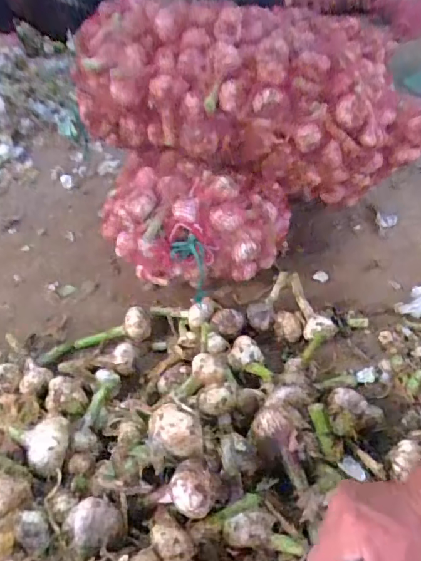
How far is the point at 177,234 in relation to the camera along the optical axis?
81.1cm

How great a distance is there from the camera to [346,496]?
1.191 ft

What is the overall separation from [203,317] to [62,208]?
56.7cm

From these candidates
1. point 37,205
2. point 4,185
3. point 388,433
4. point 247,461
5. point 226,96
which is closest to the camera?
point 247,461

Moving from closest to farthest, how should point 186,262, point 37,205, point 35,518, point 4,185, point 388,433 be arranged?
point 35,518, point 388,433, point 186,262, point 37,205, point 4,185

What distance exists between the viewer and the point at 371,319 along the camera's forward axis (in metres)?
0.800

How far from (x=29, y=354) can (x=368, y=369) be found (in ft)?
1.793

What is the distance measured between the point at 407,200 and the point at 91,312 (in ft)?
2.657

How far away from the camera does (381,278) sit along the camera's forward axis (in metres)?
0.899

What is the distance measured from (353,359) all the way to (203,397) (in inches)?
11.23

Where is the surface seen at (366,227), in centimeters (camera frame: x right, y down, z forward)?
(34.6, -11.8, 100.2)

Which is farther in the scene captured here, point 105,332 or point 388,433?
point 105,332

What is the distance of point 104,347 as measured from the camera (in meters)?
0.782

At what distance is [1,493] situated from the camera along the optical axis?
1.383ft

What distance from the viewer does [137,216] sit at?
0.819 meters

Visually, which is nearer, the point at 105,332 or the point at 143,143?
the point at 105,332

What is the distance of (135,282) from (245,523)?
1.861 feet

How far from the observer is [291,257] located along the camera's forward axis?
3.041 ft

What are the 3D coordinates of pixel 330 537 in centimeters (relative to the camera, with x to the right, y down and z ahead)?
(9.2, 19.8, 34.7)

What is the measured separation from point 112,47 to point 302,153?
0.384m

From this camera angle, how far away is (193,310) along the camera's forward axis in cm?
78.3

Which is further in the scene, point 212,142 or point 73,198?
point 73,198

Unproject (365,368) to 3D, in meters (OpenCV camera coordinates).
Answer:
(0.246, 0.140, 0.715)
